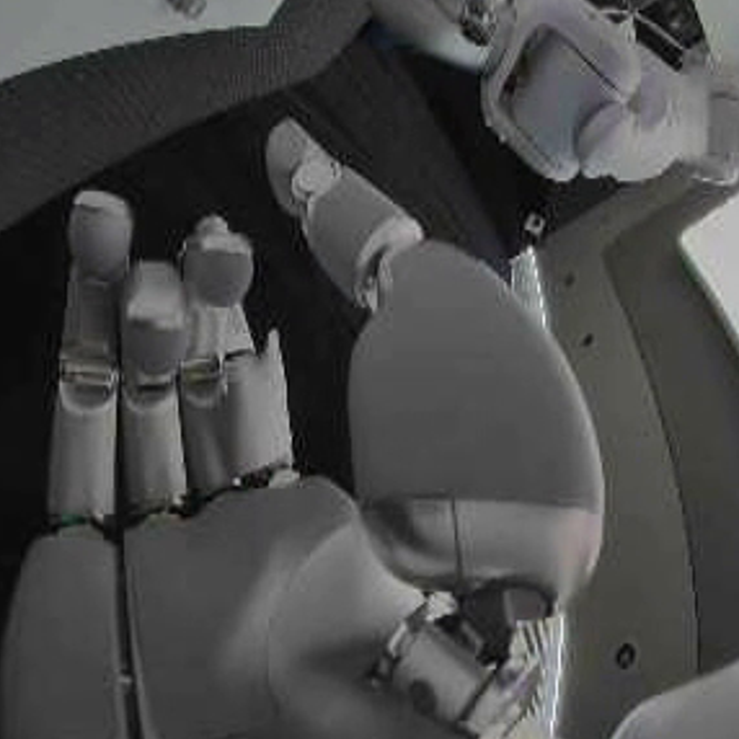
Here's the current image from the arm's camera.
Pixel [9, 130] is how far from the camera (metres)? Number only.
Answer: 0.102
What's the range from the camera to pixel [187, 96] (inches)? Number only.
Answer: 10.5
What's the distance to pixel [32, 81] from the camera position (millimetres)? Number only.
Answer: 95
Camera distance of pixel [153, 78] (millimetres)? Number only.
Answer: 196
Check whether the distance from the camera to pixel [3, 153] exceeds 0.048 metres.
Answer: Yes.
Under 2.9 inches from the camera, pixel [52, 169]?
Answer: No.
